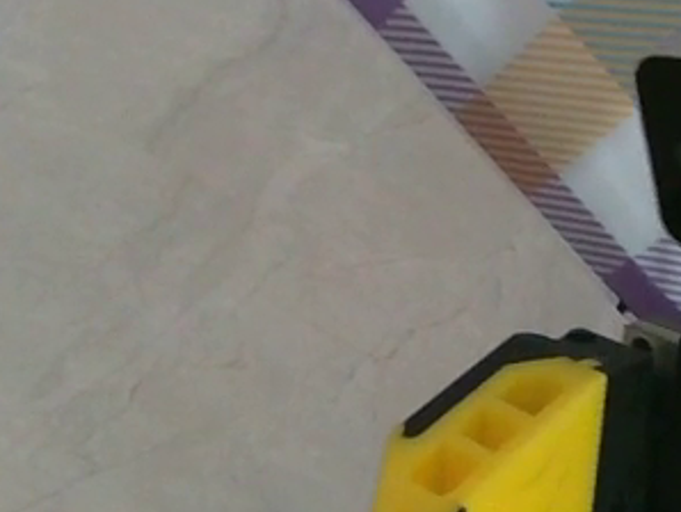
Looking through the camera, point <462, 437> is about 6 inches away.
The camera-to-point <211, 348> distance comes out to 17 inches.
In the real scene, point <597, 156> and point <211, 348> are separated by 14 inches, point to point.
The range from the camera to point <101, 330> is 16 inches.
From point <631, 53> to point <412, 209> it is 8 inches.
